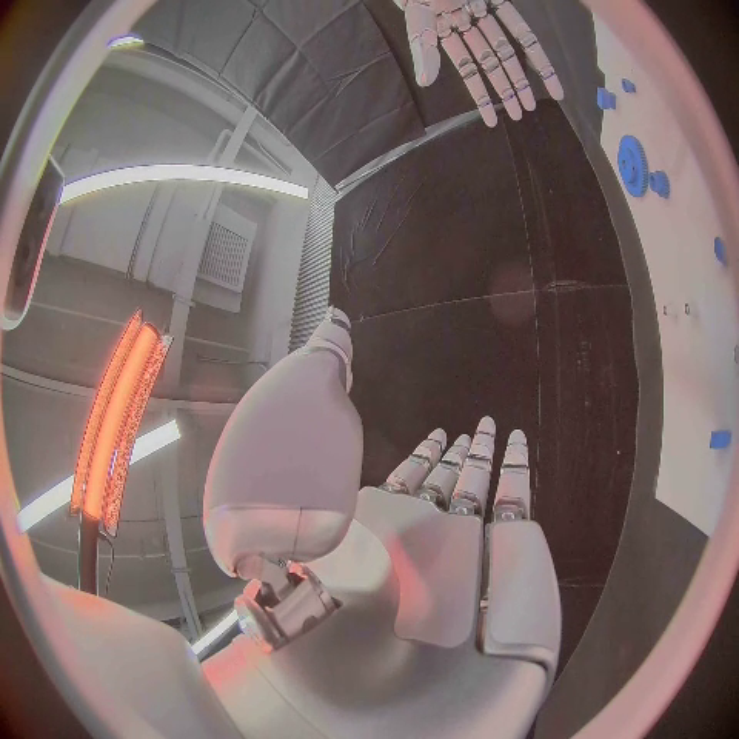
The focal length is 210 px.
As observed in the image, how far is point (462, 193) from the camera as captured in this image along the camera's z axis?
721mm

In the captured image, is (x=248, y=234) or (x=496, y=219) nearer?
(x=496, y=219)

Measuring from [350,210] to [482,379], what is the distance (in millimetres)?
1126

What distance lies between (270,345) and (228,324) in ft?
1.66

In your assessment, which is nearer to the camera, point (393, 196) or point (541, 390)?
point (541, 390)

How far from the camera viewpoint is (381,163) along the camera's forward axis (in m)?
1.04

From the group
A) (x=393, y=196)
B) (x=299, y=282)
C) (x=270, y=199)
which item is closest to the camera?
(x=393, y=196)

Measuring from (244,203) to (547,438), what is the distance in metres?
2.66

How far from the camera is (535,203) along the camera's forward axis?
528 millimetres

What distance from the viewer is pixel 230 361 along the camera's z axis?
1668 millimetres

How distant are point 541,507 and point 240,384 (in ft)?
7.14

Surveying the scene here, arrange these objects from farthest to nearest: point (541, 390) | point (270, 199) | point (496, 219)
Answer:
point (270, 199) > point (496, 219) > point (541, 390)

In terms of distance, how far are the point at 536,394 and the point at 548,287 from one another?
11.13 inches

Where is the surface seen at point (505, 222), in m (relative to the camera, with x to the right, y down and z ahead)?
(0.490, -0.445, 0.605)

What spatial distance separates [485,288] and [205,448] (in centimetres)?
221.9

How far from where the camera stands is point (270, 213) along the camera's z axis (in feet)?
6.26

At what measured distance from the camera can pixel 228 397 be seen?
162.5 cm

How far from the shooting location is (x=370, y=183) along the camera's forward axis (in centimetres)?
108.1

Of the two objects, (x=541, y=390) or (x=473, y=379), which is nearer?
(x=541, y=390)

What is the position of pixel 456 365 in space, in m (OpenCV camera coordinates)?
(0.300, -0.020, 0.717)

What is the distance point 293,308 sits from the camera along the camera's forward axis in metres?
1.52

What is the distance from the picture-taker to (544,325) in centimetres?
52.2

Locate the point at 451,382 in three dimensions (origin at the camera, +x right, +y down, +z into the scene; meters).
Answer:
(0.284, 0.029, 0.723)
